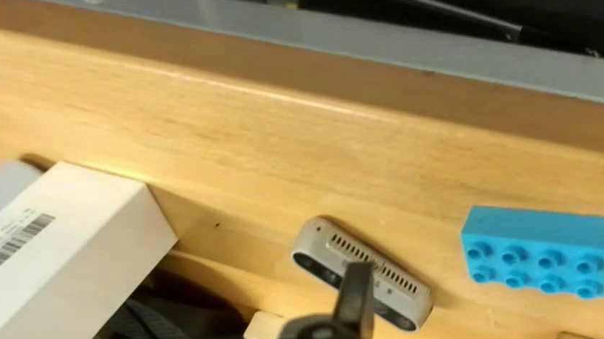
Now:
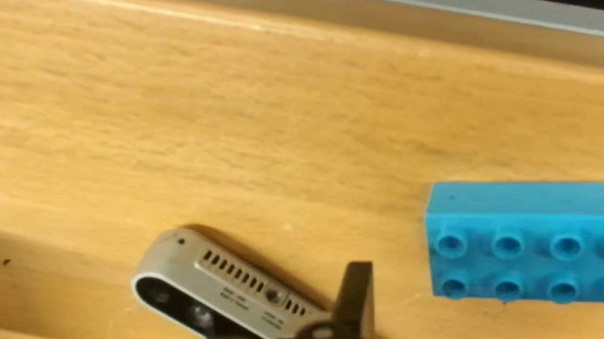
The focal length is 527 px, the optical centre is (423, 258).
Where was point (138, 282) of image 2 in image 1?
[294, 254]
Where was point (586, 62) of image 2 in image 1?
[567, 142]
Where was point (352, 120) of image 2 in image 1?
[419, 167]
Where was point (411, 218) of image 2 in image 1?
[458, 224]
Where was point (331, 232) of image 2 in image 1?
[410, 227]
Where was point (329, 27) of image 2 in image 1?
[402, 116]
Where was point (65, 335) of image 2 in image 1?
[251, 269]
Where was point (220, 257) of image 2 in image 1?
[342, 238]
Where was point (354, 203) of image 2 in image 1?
[423, 212]
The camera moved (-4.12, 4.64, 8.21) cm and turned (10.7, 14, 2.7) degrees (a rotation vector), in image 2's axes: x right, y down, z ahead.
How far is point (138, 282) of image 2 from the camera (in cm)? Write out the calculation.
Match in image 1: (294, 254)
Lens distortion: small
Without the rotation = (294, 254) rotated by (-10.7, -14, -2.7) degrees = (144, 369)
Shift in y = 369 − 282 = 87 px
Pixels from centre = 369 − 258 = 111 px
Depth = (focal length × move down − pixels from centre × move ahead) ÷ shift = (527 × 4.64 − 111 × 8.21) ÷ 87 = (2445.28 − 911.31) ÷ 87 = 1533.97 ÷ 87 = 17.6 cm
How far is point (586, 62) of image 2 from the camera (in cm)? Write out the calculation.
Match in image 1: (567, 142)
Lens distortion: small
Without the rotation = (567, 142) rotated by (-10.7, -14, -2.7) degrees = (430, 242)
Shift in y = 242 − 62 = 180 px
Pixels from centre = 242 − 258 = -16 px
Depth = (focal length × move down − pixels from centre × move ahead) ÷ shift = (527 × 4.64 − (-16) × 8.21) ÷ 180 = (2445.28 − (-131.36)) ÷ 180 = 2576.64 ÷ 180 = 14.3 cm
